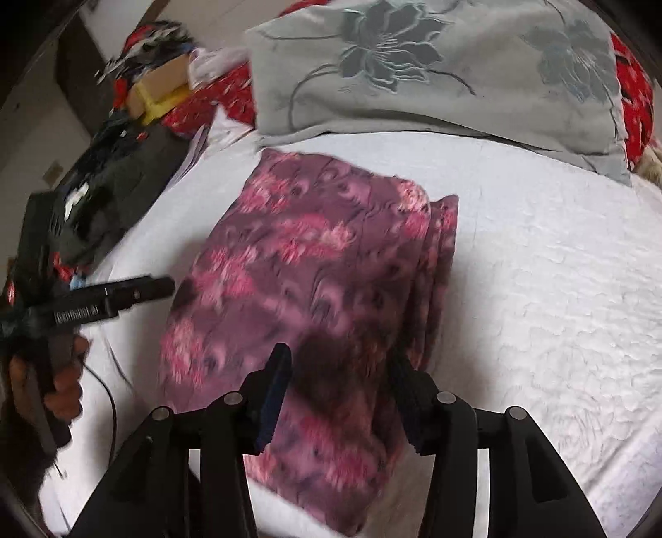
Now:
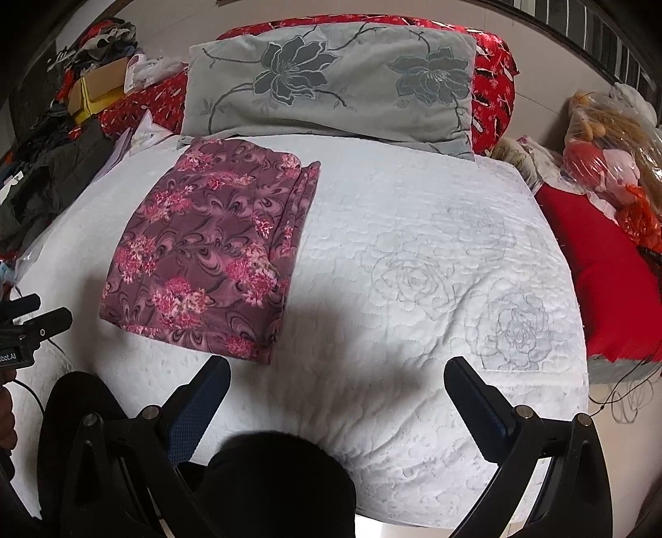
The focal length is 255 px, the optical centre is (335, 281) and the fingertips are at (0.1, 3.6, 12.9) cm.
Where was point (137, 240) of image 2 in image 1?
[184, 329]
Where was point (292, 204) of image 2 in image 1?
[420, 304]
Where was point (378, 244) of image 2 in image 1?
[539, 373]
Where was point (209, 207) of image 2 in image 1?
[281, 304]
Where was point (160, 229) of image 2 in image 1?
[209, 326]
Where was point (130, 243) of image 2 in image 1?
[177, 328]
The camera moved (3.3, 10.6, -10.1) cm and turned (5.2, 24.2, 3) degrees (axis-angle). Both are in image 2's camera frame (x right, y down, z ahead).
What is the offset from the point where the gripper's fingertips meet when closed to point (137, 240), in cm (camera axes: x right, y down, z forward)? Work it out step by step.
In image 1: (184, 329)
Lens distortion: too large to triangulate
Depth ≈ 20.9 cm
Right of the camera ≈ -21.2 cm
Down from the camera ≈ -4.4 cm
From the fingertips = (right, down, depth) − fingertips = (-21.2, -4.4, 20.9) − (0.1, 3.6, 12.9) = (-21.3, -8.0, 8.0) cm
Is that point where the fingertips would close? no
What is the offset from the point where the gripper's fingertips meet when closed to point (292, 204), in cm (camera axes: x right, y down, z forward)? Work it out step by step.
In image 1: (420, 304)
Lens distortion: small
With the camera's turn undone = (420, 304) rotated by (-5.2, -24.2, -3) degrees = (311, 325)
Parallax in y = 325 − 204 = 121 px
Pixels from centre = 325 − 281 = 44 px
Depth = (focal length × move down − pixels from centre × move ahead) ÷ parallax = (255 × 10.6 − 44 × (-10.1)) ÷ 121 = (2703 − (-444.4)) ÷ 121 = 3147.4 ÷ 121 = 26.0 cm
Right of the camera ≈ -4.6 cm
Down from the camera ≈ -8.2 cm
From the fingertips = (right, down, depth) − fingertips = (-4.6, -8.2, 26.0) − (0.1, 3.6, 12.9) = (-4.7, -11.8, 13.1) cm
Is that point where the fingertips would close? no
